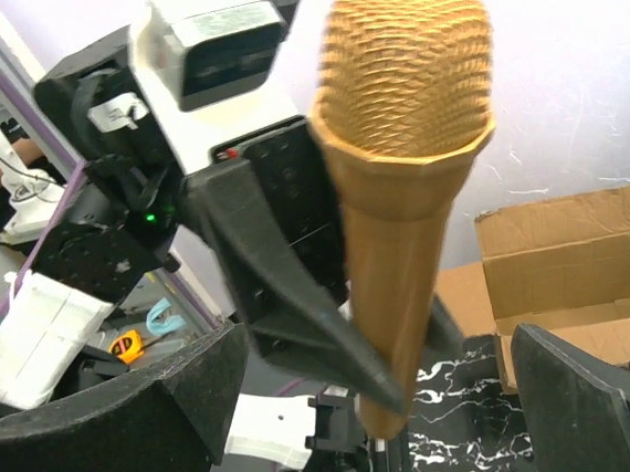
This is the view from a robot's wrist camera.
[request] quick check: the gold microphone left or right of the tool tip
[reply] Right
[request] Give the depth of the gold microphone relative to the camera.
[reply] 111 mm
